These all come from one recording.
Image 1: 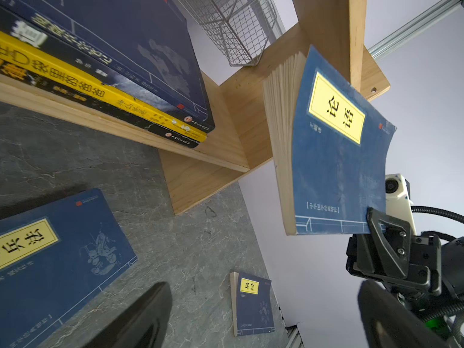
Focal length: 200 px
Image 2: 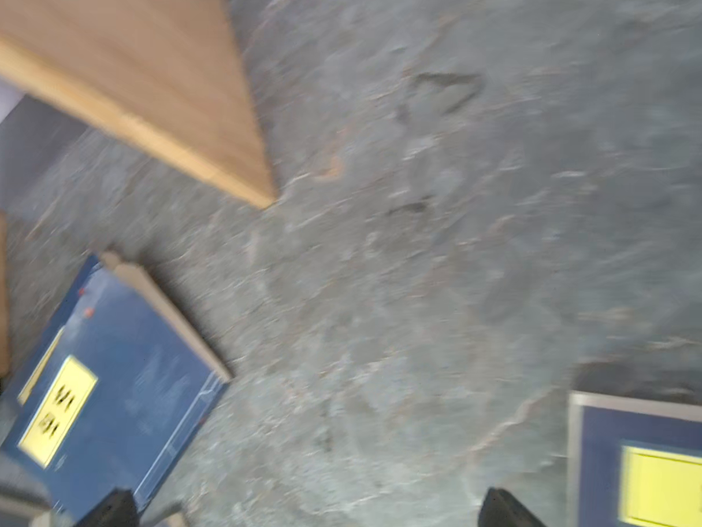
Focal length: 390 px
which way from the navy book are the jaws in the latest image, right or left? right
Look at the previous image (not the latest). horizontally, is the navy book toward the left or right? right
